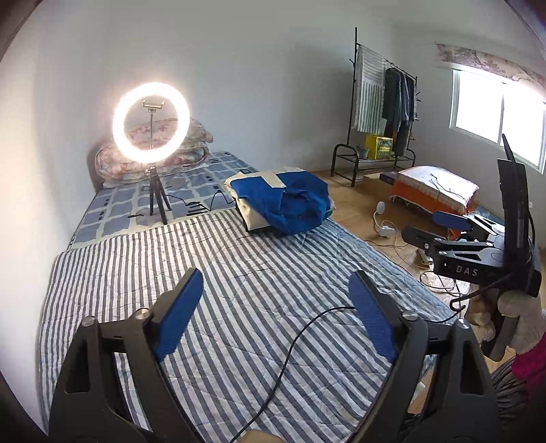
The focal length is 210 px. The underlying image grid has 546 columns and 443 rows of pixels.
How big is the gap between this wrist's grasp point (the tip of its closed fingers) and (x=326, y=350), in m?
0.306

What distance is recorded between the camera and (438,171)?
6.243ft

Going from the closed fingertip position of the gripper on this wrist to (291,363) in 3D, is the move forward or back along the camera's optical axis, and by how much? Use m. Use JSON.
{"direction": "forward", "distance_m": 0.175}

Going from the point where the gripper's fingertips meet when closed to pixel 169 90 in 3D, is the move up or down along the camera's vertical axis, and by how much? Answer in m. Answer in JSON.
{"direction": "up", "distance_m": 0.434}

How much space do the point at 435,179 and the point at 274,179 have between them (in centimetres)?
185.0

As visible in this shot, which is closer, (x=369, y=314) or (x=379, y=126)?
(x=369, y=314)

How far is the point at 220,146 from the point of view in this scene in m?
1.773

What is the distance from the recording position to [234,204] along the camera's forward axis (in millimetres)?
825

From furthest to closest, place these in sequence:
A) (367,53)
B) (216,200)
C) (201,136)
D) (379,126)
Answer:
(379,126) > (367,53) > (201,136) > (216,200)

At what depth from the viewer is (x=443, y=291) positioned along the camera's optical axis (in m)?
0.860

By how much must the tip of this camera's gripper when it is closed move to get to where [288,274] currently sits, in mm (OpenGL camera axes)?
(38, -106, -373)

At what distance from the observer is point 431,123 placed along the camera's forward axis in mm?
2470

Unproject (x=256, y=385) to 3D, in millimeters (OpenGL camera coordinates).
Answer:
(-27, -275, -264)

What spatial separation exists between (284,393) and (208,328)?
0.622ft

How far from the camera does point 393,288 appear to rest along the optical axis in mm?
460

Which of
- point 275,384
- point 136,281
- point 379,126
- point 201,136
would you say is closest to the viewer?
point 275,384

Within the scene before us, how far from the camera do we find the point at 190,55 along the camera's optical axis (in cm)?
124.8

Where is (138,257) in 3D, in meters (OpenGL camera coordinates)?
(-0.388, -0.115, -0.510)

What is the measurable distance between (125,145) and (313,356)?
0.738 metres

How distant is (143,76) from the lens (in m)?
1.136

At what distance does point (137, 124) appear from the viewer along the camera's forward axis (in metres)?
1.185

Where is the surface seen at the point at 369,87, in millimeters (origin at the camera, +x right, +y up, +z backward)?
(1071, 1454, -1855)

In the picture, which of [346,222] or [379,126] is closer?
[346,222]

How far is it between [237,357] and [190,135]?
113.2 centimetres

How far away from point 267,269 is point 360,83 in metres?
2.226

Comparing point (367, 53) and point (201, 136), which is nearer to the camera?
point (201, 136)

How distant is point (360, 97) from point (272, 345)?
7.701 feet
